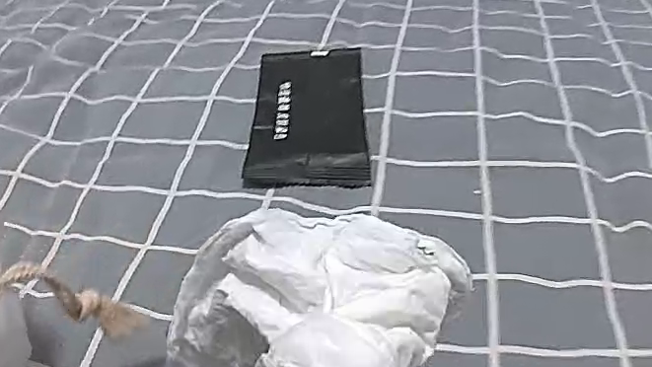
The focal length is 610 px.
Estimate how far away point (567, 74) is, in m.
0.34
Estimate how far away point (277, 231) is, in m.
0.12
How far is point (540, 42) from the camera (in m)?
0.37
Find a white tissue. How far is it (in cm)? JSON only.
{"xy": [321, 309], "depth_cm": 10.9}
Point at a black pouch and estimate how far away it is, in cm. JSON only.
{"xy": [310, 135], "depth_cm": 30.0}
